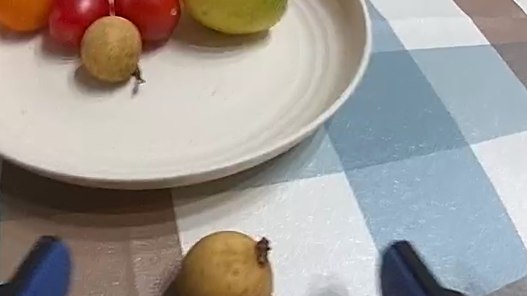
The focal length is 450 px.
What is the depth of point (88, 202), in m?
0.153
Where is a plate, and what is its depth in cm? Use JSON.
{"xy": [217, 103], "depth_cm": 18.3}
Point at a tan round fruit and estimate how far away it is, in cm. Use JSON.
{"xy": [225, 276], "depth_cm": 11.2}
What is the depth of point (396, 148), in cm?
17.6
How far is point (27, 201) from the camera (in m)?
0.151
